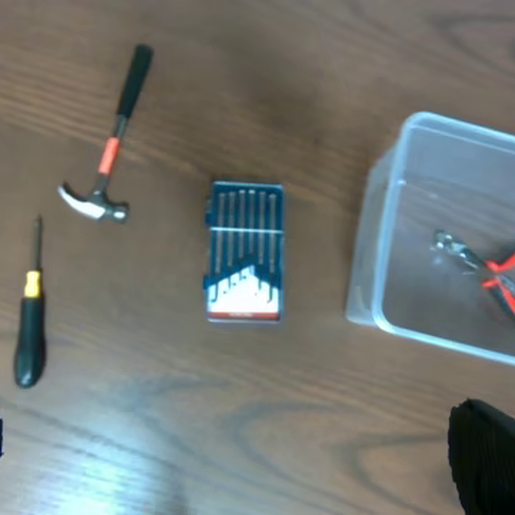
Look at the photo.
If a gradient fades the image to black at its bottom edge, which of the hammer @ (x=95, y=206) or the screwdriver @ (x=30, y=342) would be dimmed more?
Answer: the screwdriver
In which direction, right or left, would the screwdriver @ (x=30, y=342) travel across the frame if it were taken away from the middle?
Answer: left
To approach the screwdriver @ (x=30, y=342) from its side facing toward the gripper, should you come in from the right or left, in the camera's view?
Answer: right
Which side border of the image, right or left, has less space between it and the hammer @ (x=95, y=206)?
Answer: left
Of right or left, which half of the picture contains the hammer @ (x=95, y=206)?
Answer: left
